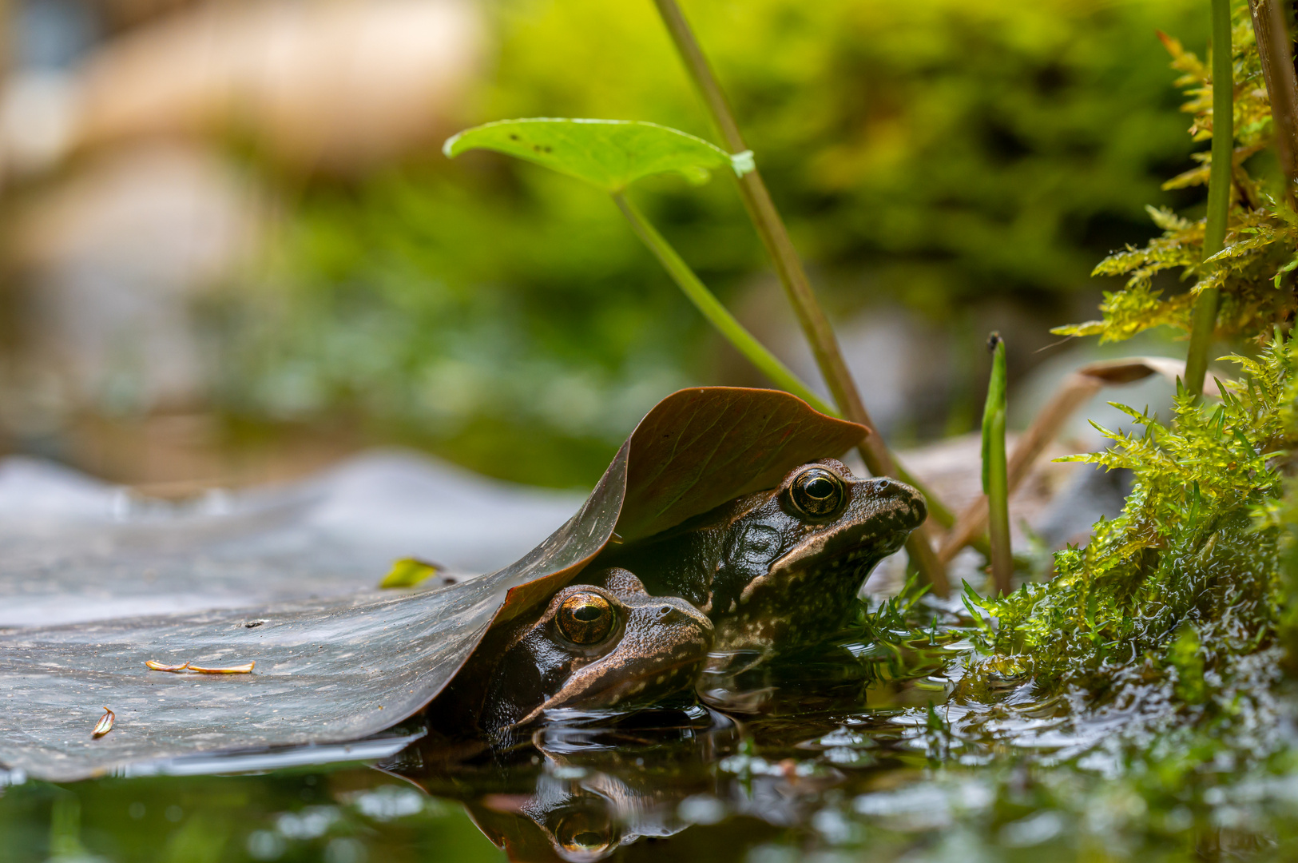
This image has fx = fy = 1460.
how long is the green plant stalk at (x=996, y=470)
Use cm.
about 3.3 cm

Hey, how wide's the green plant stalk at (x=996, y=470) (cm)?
about 0.3 cm

